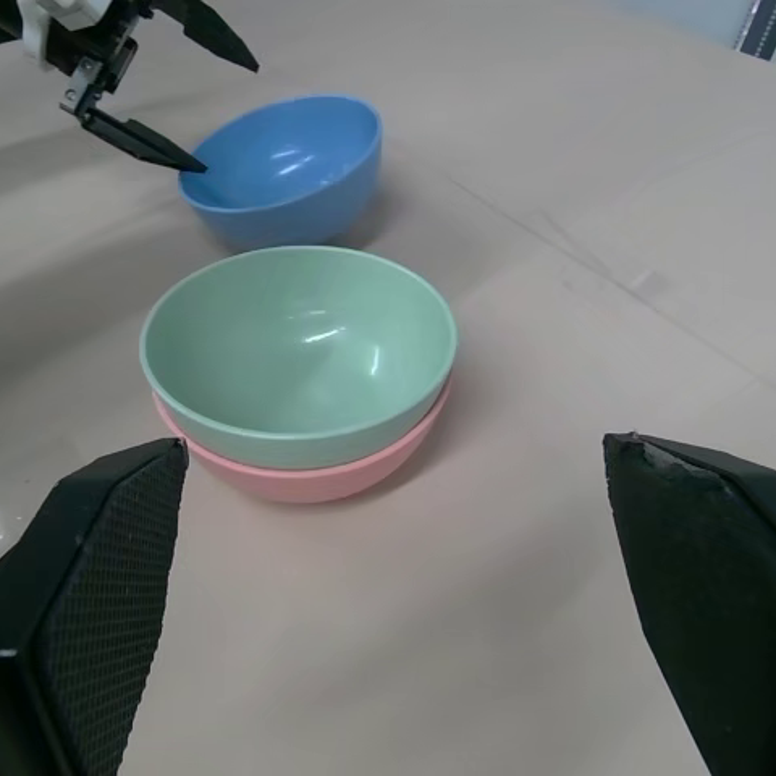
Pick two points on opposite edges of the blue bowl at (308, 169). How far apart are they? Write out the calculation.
Physical size ≈ 12.9 cm
Opposite edges: (179, 180), (379, 164)
Apparent size = √((379 − 179)² + (180 − 164)²) = 201 px
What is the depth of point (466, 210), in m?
0.452
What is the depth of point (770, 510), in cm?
6.7
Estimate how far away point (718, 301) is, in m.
0.386
